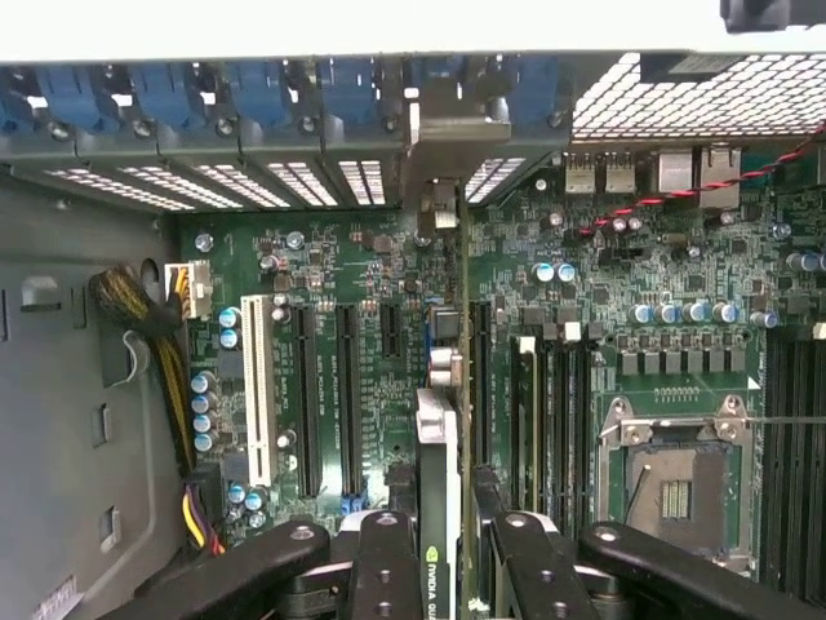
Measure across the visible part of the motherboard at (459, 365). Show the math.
Real size ≈ 27.7 cm
Opposite edges: (191, 364), (770, 368)
Size in the image = √((770 − 191)² + (368 − 364)²) = 579 px
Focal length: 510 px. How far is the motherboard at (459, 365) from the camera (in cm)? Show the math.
Distance = focal length × real size / size in the image = 510 × 27.7 / 579 = 24.4 cm
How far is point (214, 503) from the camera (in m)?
0.229
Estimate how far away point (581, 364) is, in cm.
23.9
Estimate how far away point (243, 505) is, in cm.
23.8
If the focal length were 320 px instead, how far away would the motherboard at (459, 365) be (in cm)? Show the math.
Distance = focal length × real size / size in the image = 320 × 27.7 / 579 = 15.3 cm
